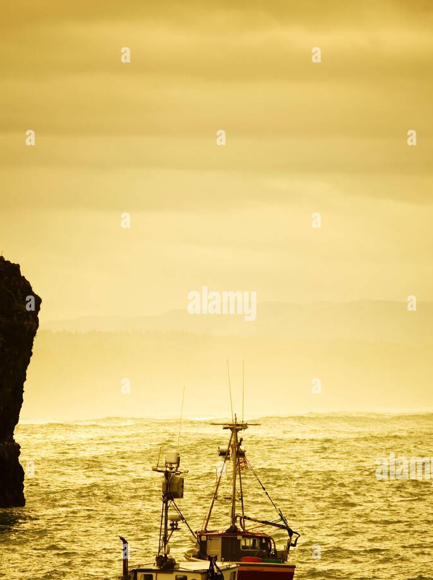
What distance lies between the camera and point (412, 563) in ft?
247

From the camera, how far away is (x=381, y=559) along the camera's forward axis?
7621 cm

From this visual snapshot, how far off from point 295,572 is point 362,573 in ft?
14.2

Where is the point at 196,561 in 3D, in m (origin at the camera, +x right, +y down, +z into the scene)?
(-0.98, 13.02, 52.78)

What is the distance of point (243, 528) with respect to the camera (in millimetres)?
65549

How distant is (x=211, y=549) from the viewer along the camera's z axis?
63309 millimetres

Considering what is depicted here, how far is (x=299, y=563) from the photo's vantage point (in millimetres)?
73872

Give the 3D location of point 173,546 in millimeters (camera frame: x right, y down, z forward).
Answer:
(-3024, 18186, 78173)

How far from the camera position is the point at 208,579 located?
1983 inches

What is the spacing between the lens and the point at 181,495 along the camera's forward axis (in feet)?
167

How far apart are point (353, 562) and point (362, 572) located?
10.5ft

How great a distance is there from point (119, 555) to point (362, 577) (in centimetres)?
1642

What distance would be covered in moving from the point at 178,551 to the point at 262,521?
11670 millimetres

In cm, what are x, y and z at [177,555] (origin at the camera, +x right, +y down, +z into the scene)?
(-250, 1710, 7102)

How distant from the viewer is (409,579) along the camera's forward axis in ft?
227

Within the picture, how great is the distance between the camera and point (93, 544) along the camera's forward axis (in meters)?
78.9
